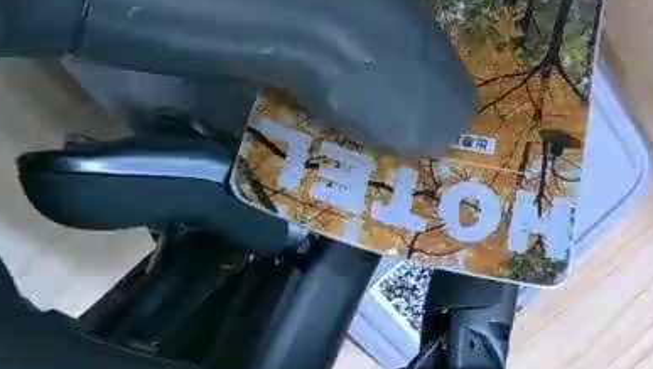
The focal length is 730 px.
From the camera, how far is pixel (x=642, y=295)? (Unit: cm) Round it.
22 cm or so.
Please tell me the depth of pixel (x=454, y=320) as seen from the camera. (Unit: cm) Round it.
I'd say 13 cm.
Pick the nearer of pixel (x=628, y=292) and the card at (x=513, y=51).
The card at (x=513, y=51) sits closer.
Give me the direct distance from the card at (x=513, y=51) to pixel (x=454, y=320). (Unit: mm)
~51 mm
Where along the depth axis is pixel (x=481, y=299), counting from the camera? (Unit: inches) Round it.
It's roughly 5 in from the lens.
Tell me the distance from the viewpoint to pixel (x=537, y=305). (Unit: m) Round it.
Approximately 0.21 m.
